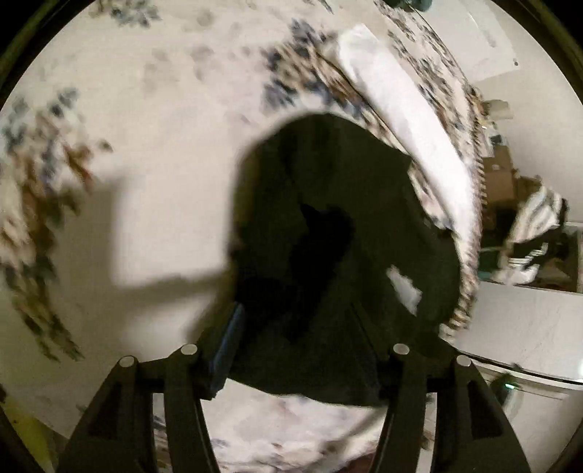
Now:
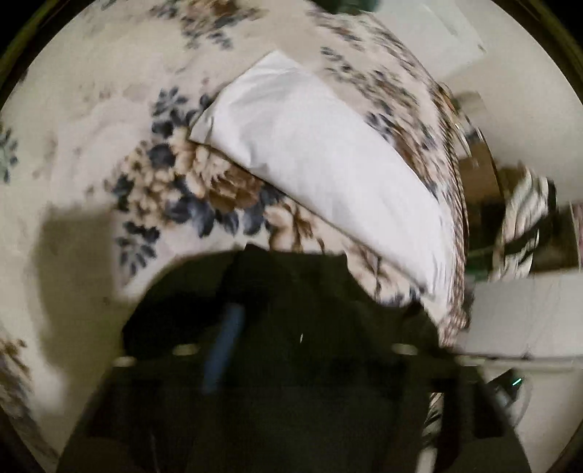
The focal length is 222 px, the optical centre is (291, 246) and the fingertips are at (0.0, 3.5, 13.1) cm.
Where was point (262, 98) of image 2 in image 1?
[361, 48]
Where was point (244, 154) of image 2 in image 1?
[352, 74]
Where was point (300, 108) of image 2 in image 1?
[382, 63]
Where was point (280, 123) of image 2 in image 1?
[372, 66]
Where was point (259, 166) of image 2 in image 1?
[360, 85]
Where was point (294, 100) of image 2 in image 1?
[378, 57]
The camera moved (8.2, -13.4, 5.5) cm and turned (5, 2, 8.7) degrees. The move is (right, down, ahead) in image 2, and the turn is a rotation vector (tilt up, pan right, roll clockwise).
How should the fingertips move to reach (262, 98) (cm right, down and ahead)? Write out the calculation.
Same point in image 1: (361, 48)
Lens distortion: too large to triangulate
Estimated depth ≈ 19.6 cm
Right of the camera ≈ -3.1 cm
Down from the camera ≈ -15.7 cm
From the fingertips = (right, down, depth) - fingertips = (-3.1, -15.7, 19.6) - (0.0, 3.5, 13.1) = (-3.1, -19.2, 6.5) cm
Between the fingers? no
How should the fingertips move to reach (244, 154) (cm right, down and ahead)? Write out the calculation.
Same point in image 1: (352, 74)
Lens distortion: too large to triangulate
Estimated depth ≈ 18.5 cm
Right of the camera ≈ -4.3 cm
Down from the camera ≈ -8.3 cm
From the fingertips = (right, down, depth) - fingertips = (-4.3, -8.3, 18.5) - (0.0, 3.5, 13.1) = (-4.3, -11.8, 5.4) cm
Between the fingers? no
